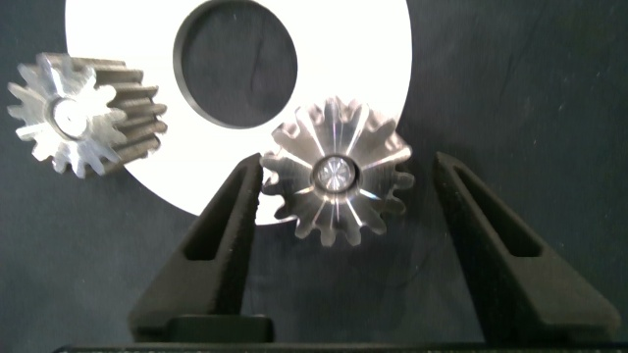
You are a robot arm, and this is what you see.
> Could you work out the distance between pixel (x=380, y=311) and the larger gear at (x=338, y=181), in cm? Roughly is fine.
9
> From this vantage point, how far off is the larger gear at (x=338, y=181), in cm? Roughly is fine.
10
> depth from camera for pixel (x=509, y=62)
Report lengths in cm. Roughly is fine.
12
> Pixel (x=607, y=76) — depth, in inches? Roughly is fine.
5
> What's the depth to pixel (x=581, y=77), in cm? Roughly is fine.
12
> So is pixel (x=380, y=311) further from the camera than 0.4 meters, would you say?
no
